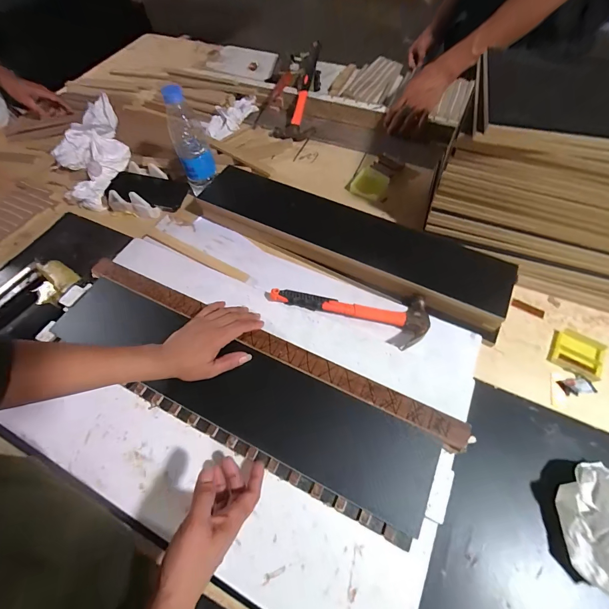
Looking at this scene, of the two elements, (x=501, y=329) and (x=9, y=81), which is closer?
(x=501, y=329)

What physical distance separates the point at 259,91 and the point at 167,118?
0.828 ft

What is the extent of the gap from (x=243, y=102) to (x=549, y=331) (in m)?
0.864

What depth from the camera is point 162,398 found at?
1.439 ft

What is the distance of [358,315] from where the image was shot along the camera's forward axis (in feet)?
1.629

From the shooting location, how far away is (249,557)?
0.365 metres

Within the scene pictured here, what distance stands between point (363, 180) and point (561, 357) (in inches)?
19.24

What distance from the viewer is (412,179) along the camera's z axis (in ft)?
2.358

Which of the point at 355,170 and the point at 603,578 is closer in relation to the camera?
the point at 603,578

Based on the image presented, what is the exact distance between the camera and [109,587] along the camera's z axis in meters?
0.312

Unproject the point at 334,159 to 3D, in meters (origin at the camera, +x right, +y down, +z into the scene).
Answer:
(0.071, -0.346, 0.746)

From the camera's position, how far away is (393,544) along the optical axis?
36.7 cm

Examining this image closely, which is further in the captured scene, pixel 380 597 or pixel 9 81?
pixel 9 81

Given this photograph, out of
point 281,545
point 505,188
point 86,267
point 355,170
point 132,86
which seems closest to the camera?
point 281,545

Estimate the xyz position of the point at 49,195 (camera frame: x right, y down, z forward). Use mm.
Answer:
(-559, -238, 681)

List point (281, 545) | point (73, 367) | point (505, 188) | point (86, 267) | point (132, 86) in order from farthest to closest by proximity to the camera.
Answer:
point (132, 86), point (86, 267), point (505, 188), point (281, 545), point (73, 367)

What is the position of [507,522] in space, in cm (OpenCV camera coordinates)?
(24.9, 26.9, 38.4)

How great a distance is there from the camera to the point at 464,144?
457mm

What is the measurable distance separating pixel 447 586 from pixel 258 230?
1.888 feet

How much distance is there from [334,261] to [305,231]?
0.118 metres

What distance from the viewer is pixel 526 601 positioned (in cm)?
35.2

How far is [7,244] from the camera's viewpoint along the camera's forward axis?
615 millimetres

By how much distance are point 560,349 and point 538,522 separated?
0.825 ft
